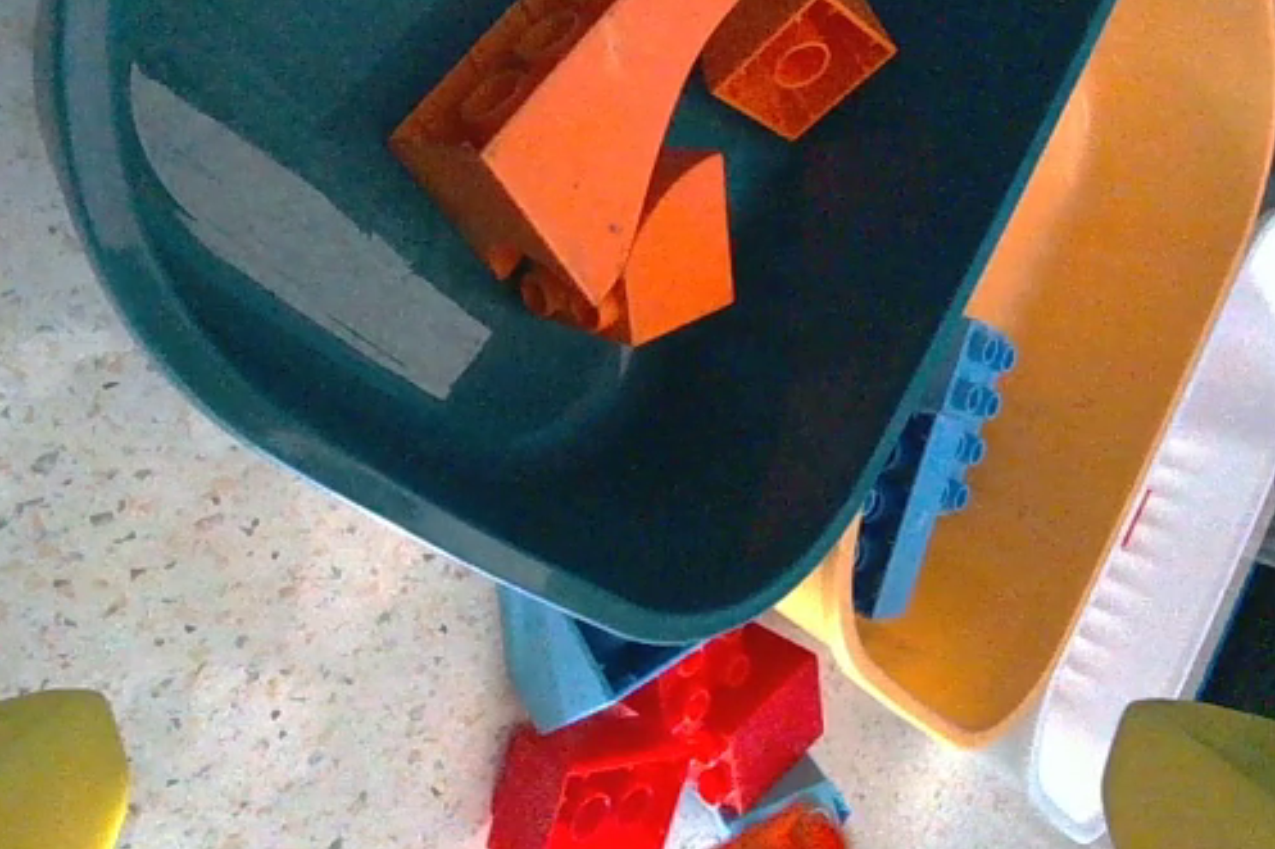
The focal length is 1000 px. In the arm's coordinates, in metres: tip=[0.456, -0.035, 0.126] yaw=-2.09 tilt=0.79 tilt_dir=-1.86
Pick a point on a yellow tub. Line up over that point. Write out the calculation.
Yellow tub: pixel (1106, 278)
Where the gripper would land: (154, 437)
Offset right in the picture ≈ 0.318 m
Offset up in the picture ≈ -0.013 m (measured parallel to the ground, though from here the point appears above the landing spot)
Picture right, in the arm's axes = (cos(yaw), sin(yaw)) = (cos(-2.09), sin(-2.09)) = (-0.496, -0.868)
Picture up, in the arm's axes = (-sin(yaw), cos(yaw)) = (0.868, -0.496)
Move = offset right × picture right + offset up × picture up = 0.318 × (-0.496, -0.868) + (-0.013) × (0.868, -0.496) = (-0.169, -0.270) m
New position = tip + move = (0.456, -0.035) + (-0.169, -0.270) = (0.287, -0.305) m
Distance to move = √((-0.169)² + (-0.270)²) = 0.319 m
Already lined up (within 0.02 m)? 0.319 ≥ 0.02, so no
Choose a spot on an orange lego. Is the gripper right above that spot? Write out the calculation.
Orange lego: pixel (532, 144)
Where the gripper would land: (154, 437)
Offset right in the picture ≈ 0.054 m
Offset up in the picture ≈ 0.048 m
Picture right, in the arm's axes = (cos(yaw), sin(yaw)) = (cos(-2.09), sin(-2.09)) = (-0.496, -0.868)
Picture up, in the arm's axes = (-sin(yaw), cos(yaw)) = (0.868, -0.496)
Move = offset right × picture right + offset up × picture up = 0.054 × (-0.496, -0.868) + 0.048 × (0.868, -0.496) = (0.015, -0.071) m
New position = tip + move = (0.456, -0.035) + (0.015, -0.071) = (0.471, -0.106) m
Distance to move = √(0.015² + (-0.071)²) = 0.073 m
Lined up (within 0.02 m)? 0.073 ≥ 0.02, so no
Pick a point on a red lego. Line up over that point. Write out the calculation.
Red lego: pixel (588, 791)
Where the gripper would land: (154, 437)
Offset right in the picture ≈ 0.083 m
Offset up in the picture ≈ -0.108 m
Picture right, in the arm's axes = (cos(yaw), sin(yaw)) = (cos(-2.09), sin(-2.09)) = (-0.496, -0.868)
Picture up, in the arm's axes = (-sin(yaw), cos(yaw)) = (0.868, -0.496)
Move = offset right × picture right + offset up × picture up = 0.083 × (-0.496, -0.868) + (-0.108) × (0.868, -0.496) = (-0.135, -0.018) m
New position = tip + move = (0.456, -0.035) + (-0.135, -0.018) = (0.321, -0.053) m
Distance to move = √((-0.135)² + (-0.018)²) = 0.136 m
Already lined up (within 0.02 m)? 0.136 ≥ 0.02, so no
